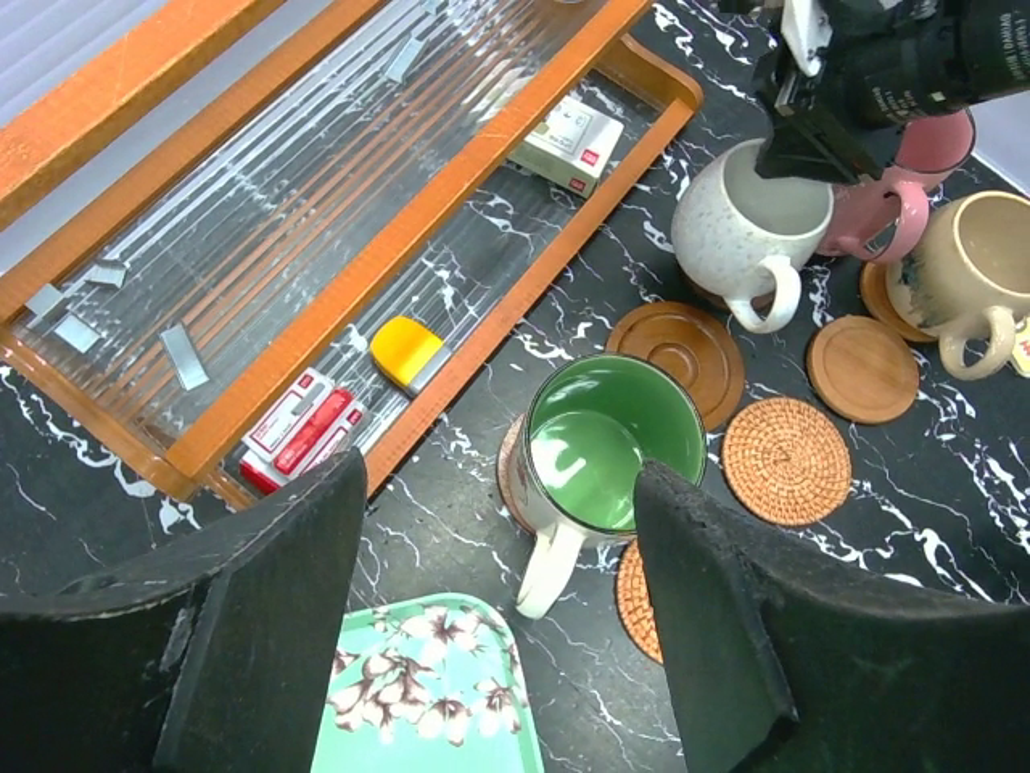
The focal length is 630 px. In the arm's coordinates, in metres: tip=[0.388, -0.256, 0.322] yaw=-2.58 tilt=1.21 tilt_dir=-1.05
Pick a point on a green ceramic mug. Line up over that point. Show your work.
Green ceramic mug: pixel (609, 411)
Where the gripper would land: (457, 564)
Gap right in the image ≈ 0.098 m
Gap up in the image ≈ 0.099 m
Image right, in the arm's axes = (cos(yaw), sin(yaw)) = (cos(-2.58), sin(-2.58)) = (-0.846, -0.533)
Image up, in the arm's axes = (-sin(yaw), cos(yaw)) = (0.533, -0.846)
Move = gap right × image right + gap up × image up = 0.098 × (-0.846, -0.533) + 0.099 × (0.533, -0.846) = (-0.030, -0.136) m
Goal = tip + move = (0.388, -0.256) + (-0.030, -0.136) = (0.358, -0.392) m
Length of the move = √((-0.030)² + (-0.136)²) = 0.139 m
Lined up to begin with (within 0.02 m)? 0.139 ≥ 0.02, so no
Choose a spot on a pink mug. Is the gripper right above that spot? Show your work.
Pink mug: pixel (935, 148)
Where the gripper would land: (457, 564)
Gap right in the image ≈ 0.313 m
Gap up in the image ≈ 0.269 m
Image right, in the arm's axes = (cos(yaw), sin(yaw)) = (cos(-2.58), sin(-2.58)) = (-0.846, -0.533)
Image up, in the arm's axes = (-sin(yaw), cos(yaw)) = (0.533, -0.846)
Move = gap right × image right + gap up × image up = 0.313 × (-0.846, -0.533) + 0.269 × (0.533, -0.846) = (-0.121, -0.394) m
Goal = tip + move = (0.388, -0.256) + (-0.121, -0.394) = (0.267, -0.650) m
Length of the move = √((-0.121)² + (-0.394)²) = 0.412 m
Lined up (within 0.02 m)? 0.412 ≥ 0.02, so no
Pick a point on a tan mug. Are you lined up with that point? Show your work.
Tan mug: pixel (959, 289)
Where the gripper would land: (457, 564)
Gap right in the image ≈ 0.343 m
Gap up in the image ≈ 0.184 m
Image right, in the arm's axes = (cos(yaw), sin(yaw)) = (cos(-2.58), sin(-2.58)) = (-0.846, -0.533)
Image up, in the arm's axes = (-sin(yaw), cos(yaw)) = (0.533, -0.846)
Move = gap right × image right + gap up × image up = 0.343 × (-0.846, -0.533) + 0.184 × (0.533, -0.846) = (-0.192, -0.338) m
Goal = tip + move = (0.388, -0.256) + (-0.192, -0.338) = (0.196, -0.594) m
Length of the move = √((-0.192)² + (-0.338)²) = 0.389 m
Lined up (within 0.02 m)? 0.389 ≥ 0.02, so no
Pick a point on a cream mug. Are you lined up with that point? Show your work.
Cream mug: pixel (749, 229)
Where the gripper would land: (457, 564)
Gap right in the image ≈ 0.170 m
Gap up in the image ≈ 0.194 m
Image right, in the arm's axes = (cos(yaw), sin(yaw)) = (cos(-2.58), sin(-2.58)) = (-0.846, -0.533)
Image up, in the arm's axes = (-sin(yaw), cos(yaw)) = (0.533, -0.846)
Move = gap right × image right + gap up × image up = 0.170 × (-0.846, -0.533) + 0.194 × (0.533, -0.846) = (-0.040, -0.255) m
Goal = tip + move = (0.388, -0.256) + (-0.040, -0.255) = (0.348, -0.511) m
Length of the move = √((-0.040)² + (-0.255)²) = 0.258 m
Lined up (within 0.02 m)? 0.258 ≥ 0.02, so no
